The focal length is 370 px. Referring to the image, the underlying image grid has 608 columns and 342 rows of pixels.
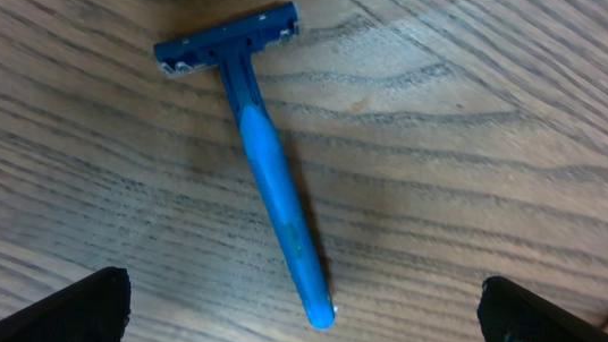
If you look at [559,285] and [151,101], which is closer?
[151,101]

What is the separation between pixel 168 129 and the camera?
0.118 m

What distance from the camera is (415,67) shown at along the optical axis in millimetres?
118

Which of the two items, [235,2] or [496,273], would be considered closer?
[235,2]

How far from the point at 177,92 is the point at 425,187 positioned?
92mm

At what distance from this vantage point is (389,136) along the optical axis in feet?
0.414

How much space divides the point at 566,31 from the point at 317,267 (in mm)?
114

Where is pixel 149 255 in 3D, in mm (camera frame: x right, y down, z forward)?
(-57, 31, 135)

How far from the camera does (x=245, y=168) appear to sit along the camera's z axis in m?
0.126

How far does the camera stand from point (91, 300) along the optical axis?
8.0 centimetres

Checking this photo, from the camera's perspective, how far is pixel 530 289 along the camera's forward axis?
157 mm

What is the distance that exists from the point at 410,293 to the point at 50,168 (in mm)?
140

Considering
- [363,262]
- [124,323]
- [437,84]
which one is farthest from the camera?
[363,262]

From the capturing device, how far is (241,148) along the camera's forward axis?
0.402 feet

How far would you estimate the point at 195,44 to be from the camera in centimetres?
9.9

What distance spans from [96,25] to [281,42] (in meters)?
0.054

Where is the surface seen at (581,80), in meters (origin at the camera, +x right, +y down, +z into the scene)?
(0.095, -0.031, 0.124)

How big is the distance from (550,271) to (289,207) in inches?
4.66

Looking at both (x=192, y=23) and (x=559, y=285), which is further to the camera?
(x=559, y=285)

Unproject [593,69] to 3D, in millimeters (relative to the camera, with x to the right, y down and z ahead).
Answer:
(99, -35, 123)

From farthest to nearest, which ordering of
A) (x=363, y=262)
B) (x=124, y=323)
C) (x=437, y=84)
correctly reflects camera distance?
(x=363, y=262), (x=437, y=84), (x=124, y=323)

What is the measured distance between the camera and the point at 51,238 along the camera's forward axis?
129 millimetres

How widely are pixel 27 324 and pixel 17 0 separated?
90 mm
